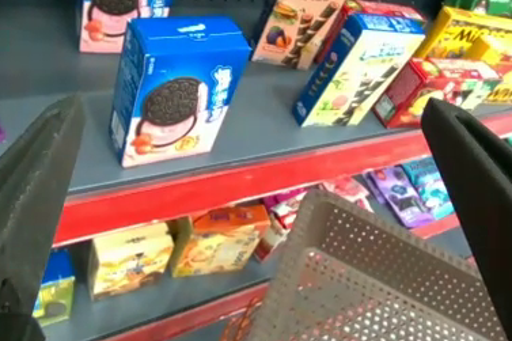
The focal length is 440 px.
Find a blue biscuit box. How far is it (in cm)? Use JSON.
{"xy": [186, 53], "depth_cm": 35.5}
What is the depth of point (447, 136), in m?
0.109
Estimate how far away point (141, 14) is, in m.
0.535
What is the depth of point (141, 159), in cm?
42.9
